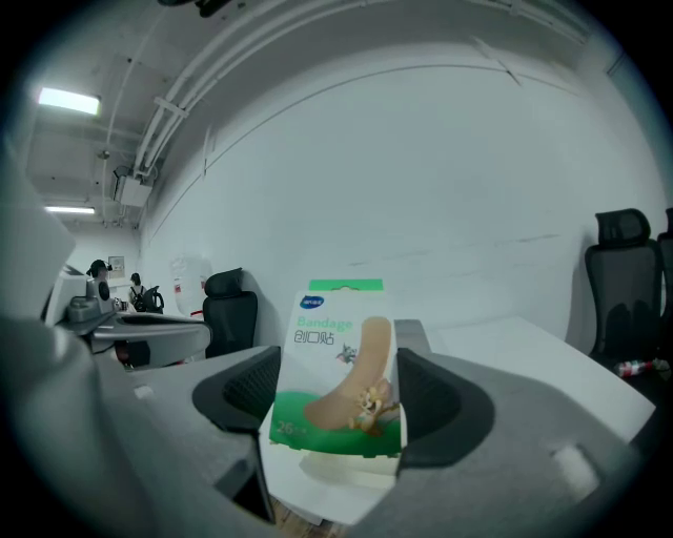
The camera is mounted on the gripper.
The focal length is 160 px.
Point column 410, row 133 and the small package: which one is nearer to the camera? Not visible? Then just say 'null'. small package
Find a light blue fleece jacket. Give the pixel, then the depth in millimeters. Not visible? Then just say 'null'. null
